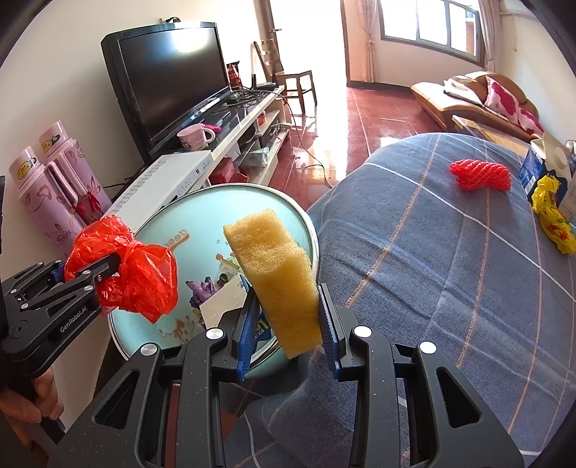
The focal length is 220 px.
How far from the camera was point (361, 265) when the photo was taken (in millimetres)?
148

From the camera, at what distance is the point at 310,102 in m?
2.12

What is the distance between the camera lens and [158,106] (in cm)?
59.9

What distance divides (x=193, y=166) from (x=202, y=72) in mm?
655

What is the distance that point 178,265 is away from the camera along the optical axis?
28.8cm

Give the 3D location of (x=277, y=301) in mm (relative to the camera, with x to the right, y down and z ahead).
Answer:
(-3, 31, 102)

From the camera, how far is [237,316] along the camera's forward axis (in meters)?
0.09

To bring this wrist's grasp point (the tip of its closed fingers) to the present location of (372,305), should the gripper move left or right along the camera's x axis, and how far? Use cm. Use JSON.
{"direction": "right", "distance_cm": 5.4}

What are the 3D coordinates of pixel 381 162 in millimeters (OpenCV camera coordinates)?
(109, -83, 226)

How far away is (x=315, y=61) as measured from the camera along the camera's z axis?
2.54m

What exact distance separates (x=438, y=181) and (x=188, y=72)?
39.56 inches

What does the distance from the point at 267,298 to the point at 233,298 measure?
15.4 centimetres

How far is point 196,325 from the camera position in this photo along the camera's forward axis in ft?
1.00

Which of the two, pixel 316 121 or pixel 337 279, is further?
pixel 316 121

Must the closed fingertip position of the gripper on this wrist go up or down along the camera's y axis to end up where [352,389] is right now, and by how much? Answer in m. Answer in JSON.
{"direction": "down", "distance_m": 0.047}

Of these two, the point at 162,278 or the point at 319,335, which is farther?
the point at 162,278

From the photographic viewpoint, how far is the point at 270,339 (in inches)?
5.37

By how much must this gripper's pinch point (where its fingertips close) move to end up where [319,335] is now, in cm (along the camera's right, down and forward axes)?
(1.7, 1.5, -2.3)

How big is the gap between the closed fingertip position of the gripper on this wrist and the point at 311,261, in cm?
5.0

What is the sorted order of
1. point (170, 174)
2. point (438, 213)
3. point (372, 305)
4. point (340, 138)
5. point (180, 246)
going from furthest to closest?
1. point (340, 138)
2. point (170, 174)
3. point (180, 246)
4. point (438, 213)
5. point (372, 305)

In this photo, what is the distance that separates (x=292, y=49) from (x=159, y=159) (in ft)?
9.41

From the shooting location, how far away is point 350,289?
0.14 metres

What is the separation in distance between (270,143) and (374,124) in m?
1.14

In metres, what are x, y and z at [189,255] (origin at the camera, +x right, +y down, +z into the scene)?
(-0.138, 0.027, 0.301)

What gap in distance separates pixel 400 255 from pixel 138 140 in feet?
2.57

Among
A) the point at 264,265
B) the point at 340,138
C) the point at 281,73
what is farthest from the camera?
the point at 281,73

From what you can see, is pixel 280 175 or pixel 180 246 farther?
pixel 280 175
